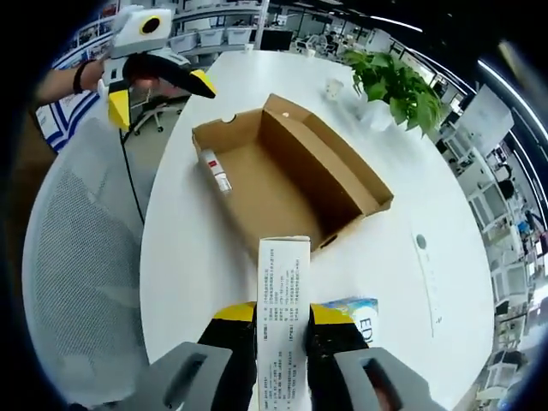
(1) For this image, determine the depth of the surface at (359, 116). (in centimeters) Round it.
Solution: about 55 centimeters
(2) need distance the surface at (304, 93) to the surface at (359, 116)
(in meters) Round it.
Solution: about 0.23 meters
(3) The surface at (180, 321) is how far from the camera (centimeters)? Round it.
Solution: about 21 centimeters
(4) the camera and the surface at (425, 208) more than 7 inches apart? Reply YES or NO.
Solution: YES
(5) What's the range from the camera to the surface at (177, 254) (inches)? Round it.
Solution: about 10 inches
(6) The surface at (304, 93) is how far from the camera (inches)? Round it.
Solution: about 23 inches
